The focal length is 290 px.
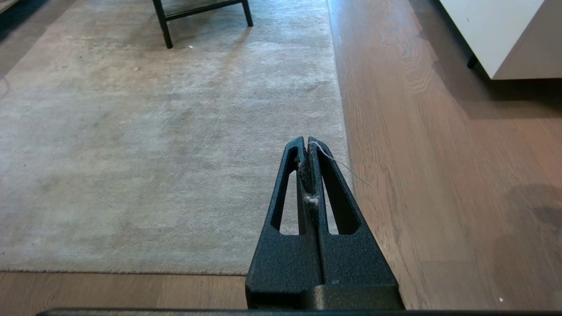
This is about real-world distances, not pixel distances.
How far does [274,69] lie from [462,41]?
2.815 ft

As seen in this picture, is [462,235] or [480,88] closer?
[462,235]

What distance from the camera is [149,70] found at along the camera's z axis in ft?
3.93

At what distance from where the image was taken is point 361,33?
1.31 metres

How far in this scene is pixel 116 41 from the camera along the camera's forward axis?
52.87 inches

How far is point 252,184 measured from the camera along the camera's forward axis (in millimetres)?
848

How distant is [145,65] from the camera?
1219 millimetres

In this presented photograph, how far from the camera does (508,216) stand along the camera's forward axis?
2.496 feet

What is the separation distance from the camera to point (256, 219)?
78.3 centimetres

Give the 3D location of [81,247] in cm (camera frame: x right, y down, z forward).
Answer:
(-53.8, 22.6, 75.3)

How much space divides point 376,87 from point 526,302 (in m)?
0.78

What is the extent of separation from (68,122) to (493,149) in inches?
58.33

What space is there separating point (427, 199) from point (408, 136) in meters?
0.23

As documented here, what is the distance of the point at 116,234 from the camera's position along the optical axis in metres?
0.77

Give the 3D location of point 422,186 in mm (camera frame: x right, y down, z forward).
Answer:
(415, 65, 825)

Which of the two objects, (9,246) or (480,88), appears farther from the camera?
(480,88)

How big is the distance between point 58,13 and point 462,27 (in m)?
2.00

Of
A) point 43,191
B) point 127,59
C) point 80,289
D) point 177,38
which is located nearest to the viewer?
point 80,289

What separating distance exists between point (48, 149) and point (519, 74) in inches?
62.99

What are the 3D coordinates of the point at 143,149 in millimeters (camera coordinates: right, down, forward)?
(-464, -51, 945)

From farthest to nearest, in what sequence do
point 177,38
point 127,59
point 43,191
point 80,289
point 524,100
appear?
point 177,38
point 127,59
point 524,100
point 43,191
point 80,289

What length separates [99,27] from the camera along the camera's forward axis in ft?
4.67
